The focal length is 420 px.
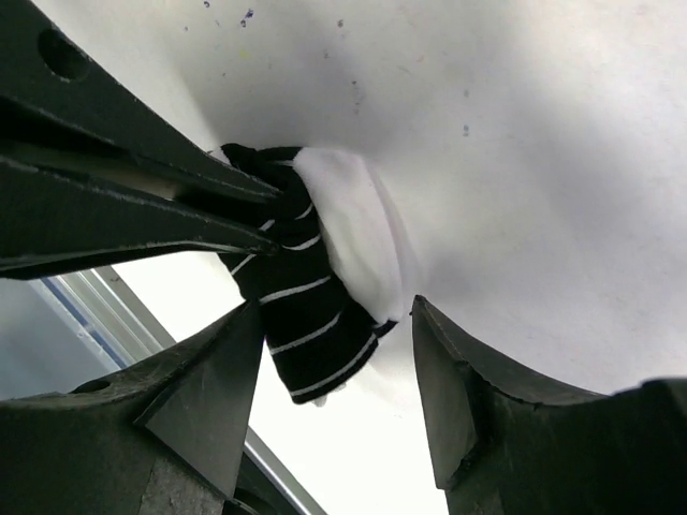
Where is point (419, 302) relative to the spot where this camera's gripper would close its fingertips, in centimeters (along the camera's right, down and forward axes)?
(2.8, -0.3, -0.9)

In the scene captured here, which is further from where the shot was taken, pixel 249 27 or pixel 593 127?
pixel 249 27

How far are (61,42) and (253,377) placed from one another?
0.099 metres

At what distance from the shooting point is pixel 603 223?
4.47 inches

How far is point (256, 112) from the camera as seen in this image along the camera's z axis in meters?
0.147

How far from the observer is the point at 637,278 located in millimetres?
117

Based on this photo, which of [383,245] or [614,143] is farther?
[383,245]

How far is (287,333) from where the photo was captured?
13.9 cm

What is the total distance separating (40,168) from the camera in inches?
2.87

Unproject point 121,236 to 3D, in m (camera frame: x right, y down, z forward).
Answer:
(-0.049, -0.004, 0.089)

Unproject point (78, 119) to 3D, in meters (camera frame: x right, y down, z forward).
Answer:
(-0.051, -0.025, 0.078)

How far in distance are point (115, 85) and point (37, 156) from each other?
0.067ft

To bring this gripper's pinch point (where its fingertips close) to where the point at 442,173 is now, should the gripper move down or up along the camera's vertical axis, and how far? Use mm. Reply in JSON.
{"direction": "up", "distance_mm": 43}

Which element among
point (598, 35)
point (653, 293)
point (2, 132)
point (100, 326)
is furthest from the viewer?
point (100, 326)

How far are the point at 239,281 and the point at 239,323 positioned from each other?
3.3cm

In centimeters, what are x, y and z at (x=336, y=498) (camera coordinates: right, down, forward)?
(-1.0, 15.5, 26.7)

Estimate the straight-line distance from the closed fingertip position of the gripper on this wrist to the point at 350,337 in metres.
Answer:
0.012

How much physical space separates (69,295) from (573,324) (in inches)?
12.17

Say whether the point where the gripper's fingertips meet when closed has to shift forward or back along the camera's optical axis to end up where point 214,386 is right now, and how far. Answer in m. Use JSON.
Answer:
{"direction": "back", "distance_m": 0.052}

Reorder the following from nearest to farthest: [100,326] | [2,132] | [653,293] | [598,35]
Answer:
1. [2,132]
2. [598,35]
3. [653,293]
4. [100,326]

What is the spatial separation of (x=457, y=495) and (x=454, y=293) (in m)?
0.072

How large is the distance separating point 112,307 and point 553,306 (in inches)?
10.31

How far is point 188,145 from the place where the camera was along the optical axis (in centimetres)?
10.3

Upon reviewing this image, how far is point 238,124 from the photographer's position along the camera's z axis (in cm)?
15.4

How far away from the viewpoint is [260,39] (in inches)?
5.24

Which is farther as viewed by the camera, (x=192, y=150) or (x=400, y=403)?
(x=400, y=403)

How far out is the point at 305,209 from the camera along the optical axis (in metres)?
0.137
